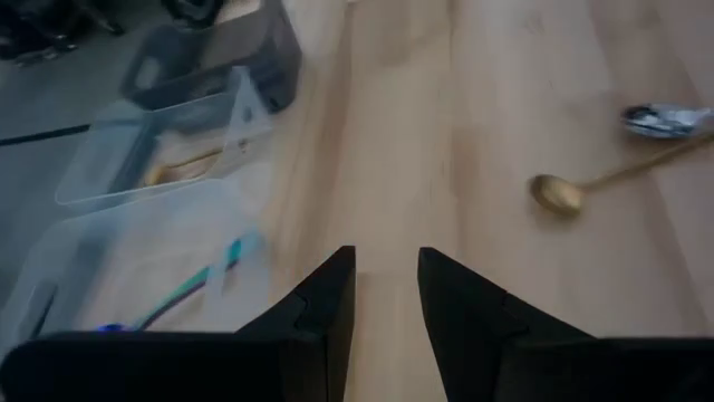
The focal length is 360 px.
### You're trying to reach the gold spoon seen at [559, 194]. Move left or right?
right

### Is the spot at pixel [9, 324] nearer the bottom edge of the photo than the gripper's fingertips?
yes

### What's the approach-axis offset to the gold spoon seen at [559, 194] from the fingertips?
14.6 cm

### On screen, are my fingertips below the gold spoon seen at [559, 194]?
yes

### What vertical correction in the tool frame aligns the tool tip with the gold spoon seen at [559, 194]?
down by 2.5 cm

